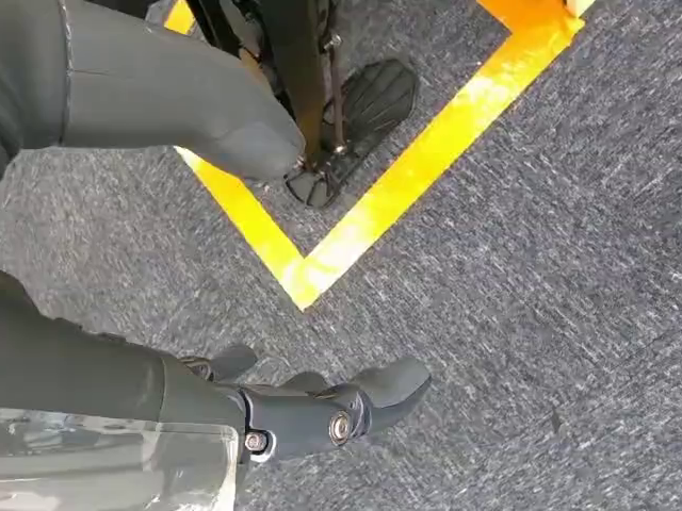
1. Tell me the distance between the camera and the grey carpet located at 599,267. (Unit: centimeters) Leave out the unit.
55.8
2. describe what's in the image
A dark grey robot hand and another grey robot part reach over speckled grey carpet marked with yellow tape, with a black ribbed foot-like base standing inside the tape corner.
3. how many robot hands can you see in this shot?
There is one robot hand with visible fingers, near the bottom.
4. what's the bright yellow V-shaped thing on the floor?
yellow floor marking tape
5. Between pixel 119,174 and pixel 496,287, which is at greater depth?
pixel 119,174
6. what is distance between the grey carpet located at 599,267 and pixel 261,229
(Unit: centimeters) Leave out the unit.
48.1
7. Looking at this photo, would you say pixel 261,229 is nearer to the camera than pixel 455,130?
nope
